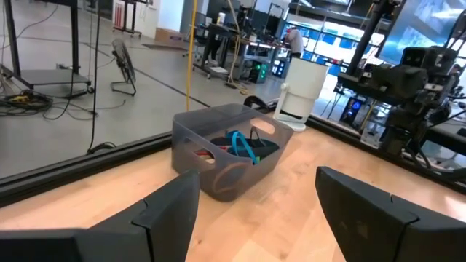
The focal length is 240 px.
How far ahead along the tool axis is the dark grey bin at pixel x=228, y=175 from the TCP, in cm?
16.9 centimeters ahead.
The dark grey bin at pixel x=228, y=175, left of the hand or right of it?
From what I can see, left.
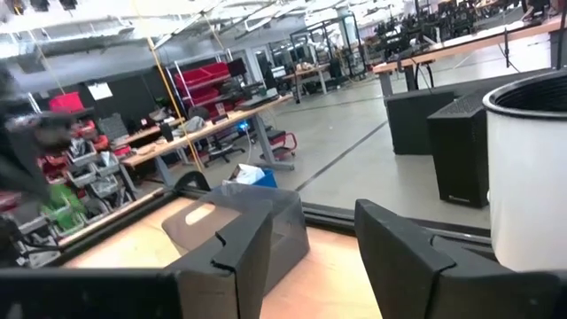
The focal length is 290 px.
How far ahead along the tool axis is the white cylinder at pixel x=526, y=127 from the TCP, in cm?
1.7 centimeters ahead.
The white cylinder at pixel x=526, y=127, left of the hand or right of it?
From what I can see, right.
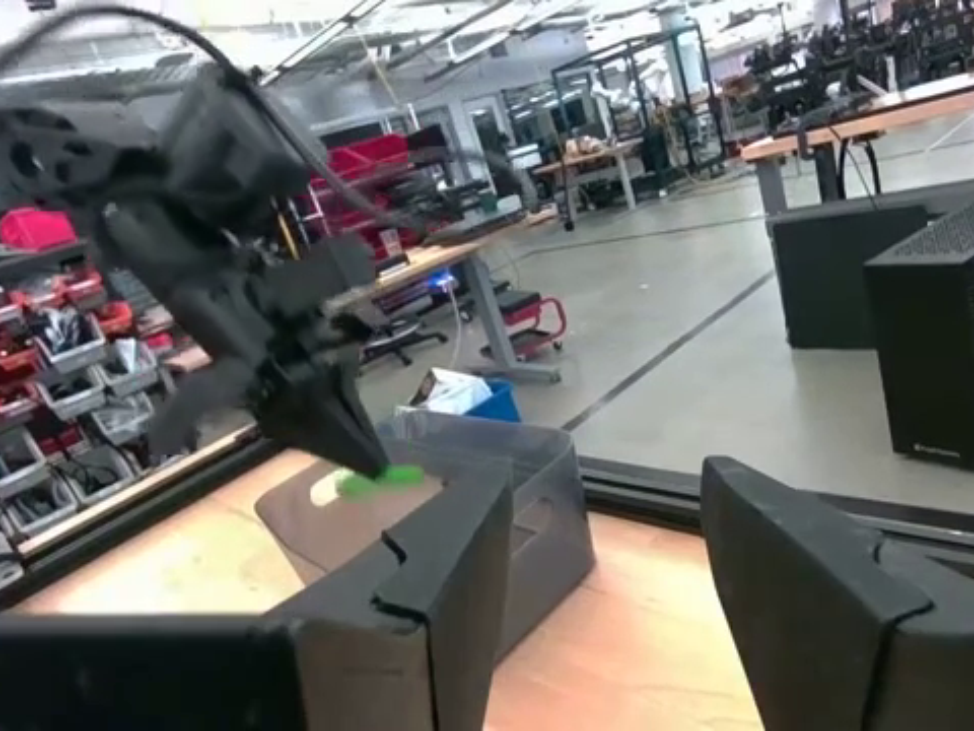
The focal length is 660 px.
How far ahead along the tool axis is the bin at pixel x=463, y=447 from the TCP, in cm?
32.3 centimeters ahead.
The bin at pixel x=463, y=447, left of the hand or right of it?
From what I can see, left.
